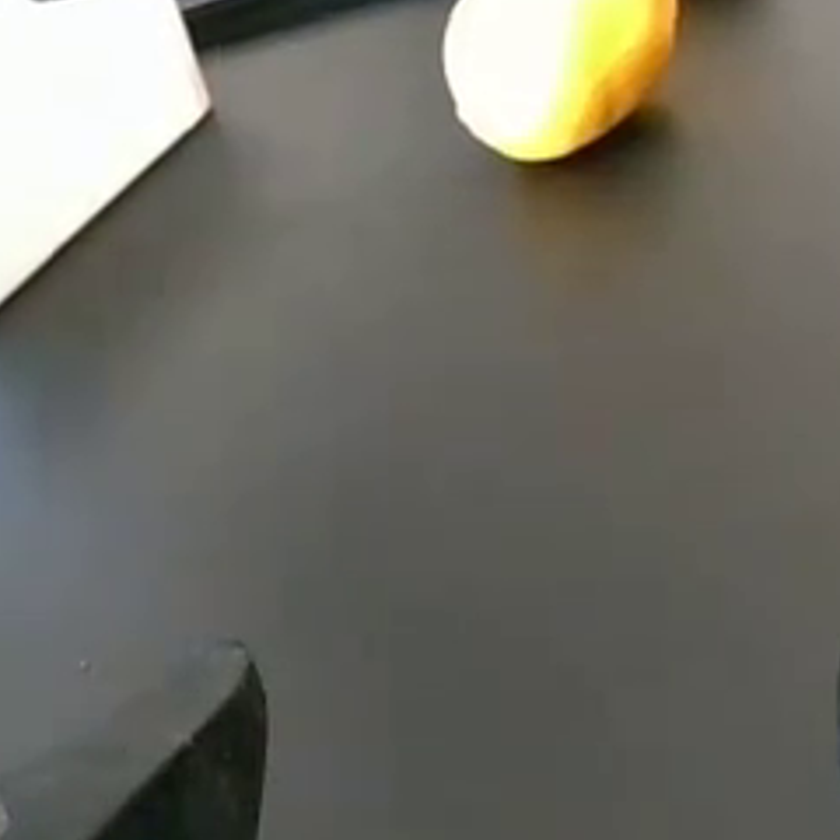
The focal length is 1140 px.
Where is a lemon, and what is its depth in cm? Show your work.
Position in the image: (565, 19)
Opposite edges: (442, 49), (670, 49)
Span in the image = 670 - 442 = 228 px
True span ≈ 6.4 cm
Distance = focal length · true span / span in the image = 1140 · 6.4 / 228 = 32.0 cm
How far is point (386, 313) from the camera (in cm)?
29.8
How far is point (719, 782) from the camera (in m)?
0.17
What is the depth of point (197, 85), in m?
0.46
